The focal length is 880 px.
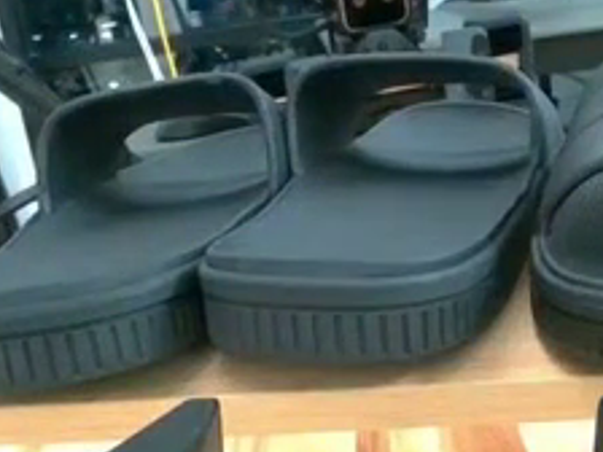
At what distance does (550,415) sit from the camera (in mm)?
220

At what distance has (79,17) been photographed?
148.91 inches

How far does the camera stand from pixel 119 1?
374.6 centimetres

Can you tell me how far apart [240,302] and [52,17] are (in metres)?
3.81

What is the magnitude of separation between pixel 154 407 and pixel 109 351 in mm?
21

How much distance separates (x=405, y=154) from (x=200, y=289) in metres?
0.11

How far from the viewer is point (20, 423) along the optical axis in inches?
9.91

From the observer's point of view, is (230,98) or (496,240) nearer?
(496,240)

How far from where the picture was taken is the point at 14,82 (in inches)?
28.88

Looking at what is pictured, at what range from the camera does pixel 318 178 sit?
0.31m

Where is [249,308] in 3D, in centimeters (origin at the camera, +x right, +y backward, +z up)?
(-1.4, -23.7, -2.3)

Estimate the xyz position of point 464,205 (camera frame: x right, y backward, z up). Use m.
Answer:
(0.050, -0.264, 0.006)

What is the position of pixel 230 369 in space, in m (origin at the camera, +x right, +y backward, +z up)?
(-0.020, -0.249, -0.041)

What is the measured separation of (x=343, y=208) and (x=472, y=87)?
124mm

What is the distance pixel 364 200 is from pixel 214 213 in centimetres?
5.2

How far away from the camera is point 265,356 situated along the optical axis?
0.24m

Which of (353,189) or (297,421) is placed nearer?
(297,421)

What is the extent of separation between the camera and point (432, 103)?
39.2 cm

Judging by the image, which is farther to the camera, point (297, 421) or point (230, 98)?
point (230, 98)

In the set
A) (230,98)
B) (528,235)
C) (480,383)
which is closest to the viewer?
(480,383)

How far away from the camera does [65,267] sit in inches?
10.22

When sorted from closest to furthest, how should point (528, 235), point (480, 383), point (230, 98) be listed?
point (480, 383)
point (528, 235)
point (230, 98)

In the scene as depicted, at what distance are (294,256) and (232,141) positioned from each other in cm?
17.1
